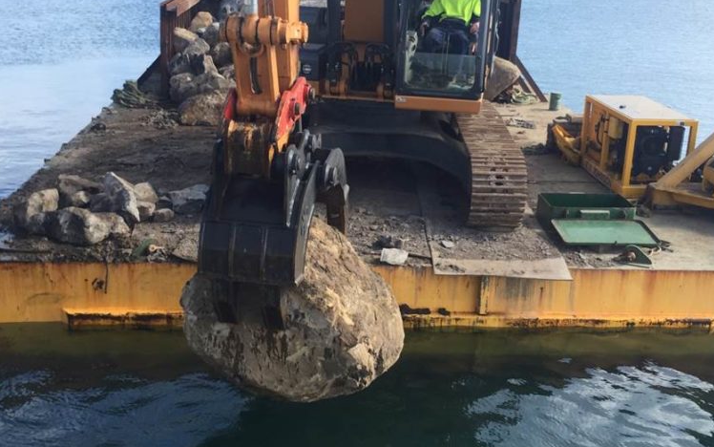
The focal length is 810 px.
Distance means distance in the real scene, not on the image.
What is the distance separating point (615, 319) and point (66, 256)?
20.2 ft

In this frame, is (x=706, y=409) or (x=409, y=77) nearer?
(x=706, y=409)

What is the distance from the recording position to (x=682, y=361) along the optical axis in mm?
8954

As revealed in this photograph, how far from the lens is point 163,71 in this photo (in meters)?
17.4

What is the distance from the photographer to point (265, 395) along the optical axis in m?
6.51

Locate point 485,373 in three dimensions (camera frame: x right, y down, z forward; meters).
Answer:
(1.36, 1.60, 8.61)

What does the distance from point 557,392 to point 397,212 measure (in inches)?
130

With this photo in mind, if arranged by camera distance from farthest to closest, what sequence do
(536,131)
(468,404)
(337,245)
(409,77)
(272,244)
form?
(536,131), (409,77), (468,404), (337,245), (272,244)

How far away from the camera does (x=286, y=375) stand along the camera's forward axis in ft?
20.2

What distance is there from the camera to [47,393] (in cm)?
794

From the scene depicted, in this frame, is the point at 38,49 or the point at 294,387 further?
the point at 38,49

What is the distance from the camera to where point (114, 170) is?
1199cm

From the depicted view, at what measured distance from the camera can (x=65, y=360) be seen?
8483mm

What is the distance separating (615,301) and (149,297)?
5201mm

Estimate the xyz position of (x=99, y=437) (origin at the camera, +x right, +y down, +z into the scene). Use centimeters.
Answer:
(-232, 193, 725)

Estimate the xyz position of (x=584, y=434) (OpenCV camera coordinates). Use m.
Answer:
(2.15, 1.99, 7.66)

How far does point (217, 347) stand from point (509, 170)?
16.6 ft

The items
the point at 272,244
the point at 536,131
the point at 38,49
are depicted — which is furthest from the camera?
the point at 38,49

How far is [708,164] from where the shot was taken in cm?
1085

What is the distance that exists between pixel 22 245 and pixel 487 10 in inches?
243

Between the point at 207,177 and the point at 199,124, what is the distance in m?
3.43

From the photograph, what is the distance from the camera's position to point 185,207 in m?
10.2
